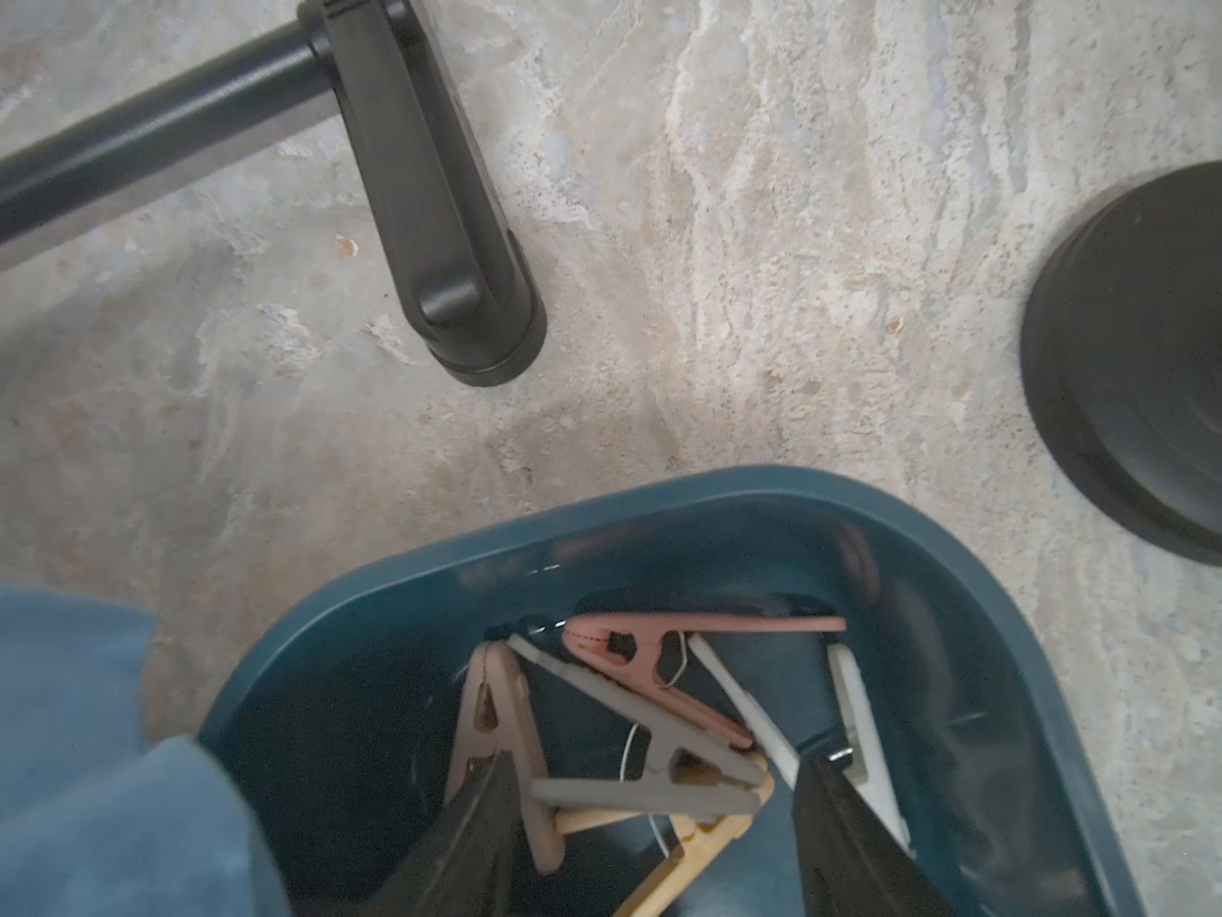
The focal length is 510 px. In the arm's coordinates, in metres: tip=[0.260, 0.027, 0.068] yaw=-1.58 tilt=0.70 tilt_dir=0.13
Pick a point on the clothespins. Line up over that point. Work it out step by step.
Clothespins: at (658, 716)
Going straight down, the gripper lands at: (674, 733)
Offset right in the image ~ -0.004 m
Offset up in the image ~ 0.003 m
Image right, in the arm's axes = (cos(yaw), sin(yaw)) = (cos(-1.58), sin(-1.58)) = (-0.009, -1.000)
Image up, in the arm's axes = (-sin(yaw), cos(yaw)) = (1.000, -0.009)
Move = offset right * image right + offset up * image up = -0.004 * (-0.009, -1.000) + 0.003 * (1.000, -0.009) = (0.003, 0.004) m
Target = tip + move = (0.260, 0.027) + (0.003, 0.004) = (0.263, 0.031) m
Distance to move = sqrt(0.003**2 + 0.004**2) = 0.005 m
Lined up to begin with (within 0.02 m)? 0.005 < 0.02, so yes
